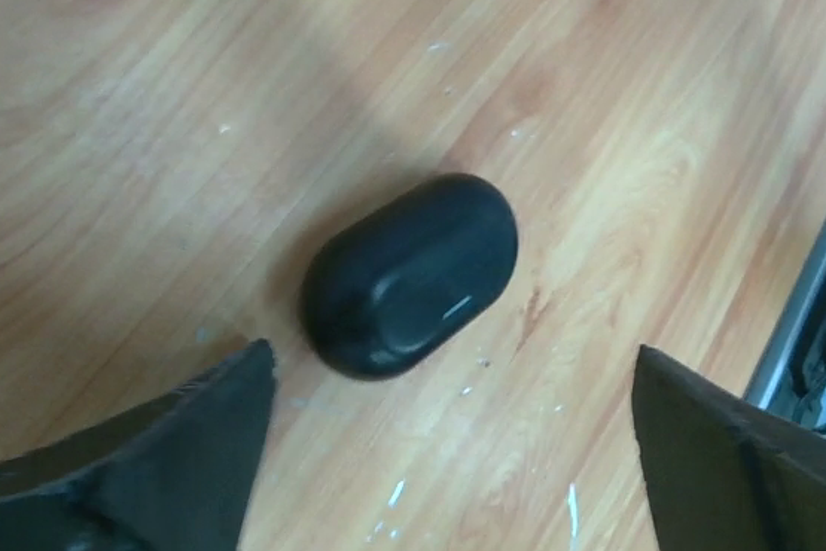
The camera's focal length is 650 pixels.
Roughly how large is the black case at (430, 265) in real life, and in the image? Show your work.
Physical span ~ 6.3 cm
Edge pixels: (309, 340), (514, 215)
Span in the image = sqrt((514 - 309)**2 + (340 - 215)**2) = 240 px
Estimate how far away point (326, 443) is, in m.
0.17
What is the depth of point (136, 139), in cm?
12.5
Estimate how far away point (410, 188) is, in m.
0.17
